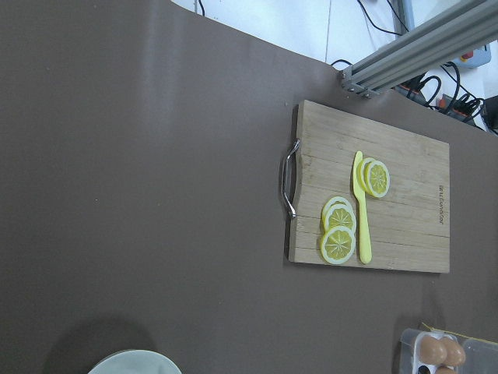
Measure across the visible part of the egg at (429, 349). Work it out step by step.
Physical size ≈ 3.9 cm
Edges: (419, 349), (445, 349)
Size in pixels = 445 − 419 = 26 px
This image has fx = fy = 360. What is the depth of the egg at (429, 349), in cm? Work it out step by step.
Depth = focal length × physical size ÷ size in pixels = 360 × 3.9 ÷ 26 = 54.0 cm
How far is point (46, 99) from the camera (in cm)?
40.2
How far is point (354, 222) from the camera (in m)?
0.55
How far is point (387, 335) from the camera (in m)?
0.58
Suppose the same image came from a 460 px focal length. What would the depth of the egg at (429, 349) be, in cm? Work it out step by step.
Depth = focal length × physical size ÷ size in pixels = 460 × 3.9 ÷ 26 = 69.0 cm
